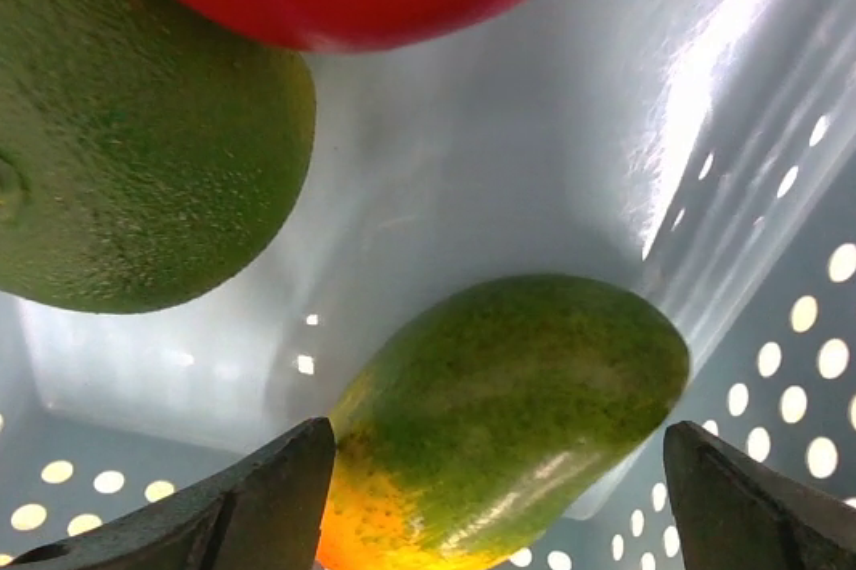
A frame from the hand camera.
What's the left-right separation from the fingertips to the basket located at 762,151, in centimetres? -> Right 6.0 cm.
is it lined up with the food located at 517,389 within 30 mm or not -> Yes.
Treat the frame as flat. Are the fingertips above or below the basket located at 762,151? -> Below.
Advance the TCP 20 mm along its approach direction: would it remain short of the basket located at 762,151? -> Yes.
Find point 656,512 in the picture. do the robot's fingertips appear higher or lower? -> Higher.
